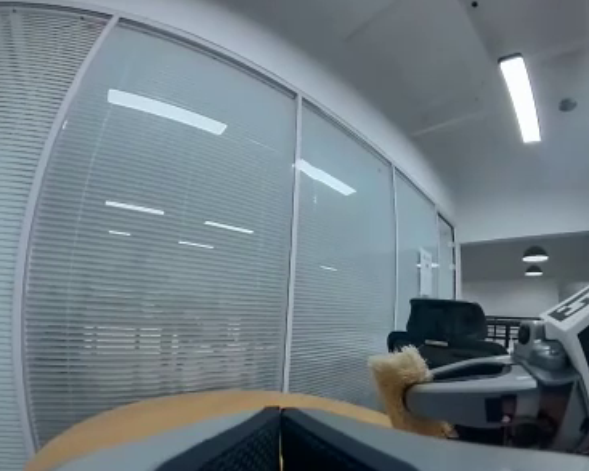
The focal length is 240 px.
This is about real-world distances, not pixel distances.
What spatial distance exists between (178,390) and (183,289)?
0.412 meters

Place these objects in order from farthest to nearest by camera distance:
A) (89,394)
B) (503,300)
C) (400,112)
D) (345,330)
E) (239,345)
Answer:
(503,300), (400,112), (345,330), (239,345), (89,394)

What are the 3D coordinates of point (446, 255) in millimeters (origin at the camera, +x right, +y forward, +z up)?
(2151, 3152, -207)

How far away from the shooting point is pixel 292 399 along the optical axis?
77.3 centimetres

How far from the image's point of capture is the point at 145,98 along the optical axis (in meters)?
0.928

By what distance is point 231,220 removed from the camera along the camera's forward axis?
107.8 centimetres

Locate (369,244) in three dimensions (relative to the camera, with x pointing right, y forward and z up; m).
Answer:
(0.545, 1.736, -0.054)

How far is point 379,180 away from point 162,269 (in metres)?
1.781

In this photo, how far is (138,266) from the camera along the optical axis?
79.0 centimetres

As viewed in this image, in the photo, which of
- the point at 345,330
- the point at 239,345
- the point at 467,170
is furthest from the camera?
the point at 467,170

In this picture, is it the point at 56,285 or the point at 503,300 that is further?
the point at 503,300

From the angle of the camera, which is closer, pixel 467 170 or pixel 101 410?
pixel 101 410

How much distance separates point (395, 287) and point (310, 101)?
153.5 centimetres

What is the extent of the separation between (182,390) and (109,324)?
383 millimetres

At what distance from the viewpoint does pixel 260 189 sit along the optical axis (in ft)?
3.973

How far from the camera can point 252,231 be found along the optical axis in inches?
44.66

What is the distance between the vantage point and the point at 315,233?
1389mm

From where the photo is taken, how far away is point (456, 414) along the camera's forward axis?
0.122 m

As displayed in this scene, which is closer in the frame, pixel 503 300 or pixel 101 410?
pixel 101 410

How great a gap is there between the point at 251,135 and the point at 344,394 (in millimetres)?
1634

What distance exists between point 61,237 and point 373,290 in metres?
1.764

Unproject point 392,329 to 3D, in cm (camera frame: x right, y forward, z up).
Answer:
(80.5, 178.6, -73.0)

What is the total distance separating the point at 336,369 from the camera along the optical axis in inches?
51.50
